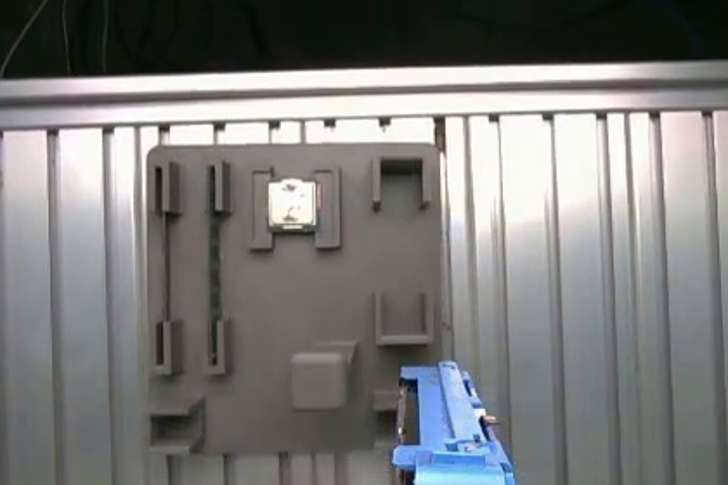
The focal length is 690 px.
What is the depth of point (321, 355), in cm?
35.2
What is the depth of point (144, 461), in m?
0.489
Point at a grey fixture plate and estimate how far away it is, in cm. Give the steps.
Position in the image: (292, 293)
Opposite edges: (292, 144), (296, 452)
Apparent size = √((296 - 292)² + (452 - 144)²) = 308 px
Real size ≈ 21.9 cm
Depth = focal length × real size / apparent size = 690 × 21.9 / 308 = 49.1 cm
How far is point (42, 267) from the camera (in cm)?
49.0
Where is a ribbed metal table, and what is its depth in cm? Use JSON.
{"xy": [689, 317], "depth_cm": 50.6}
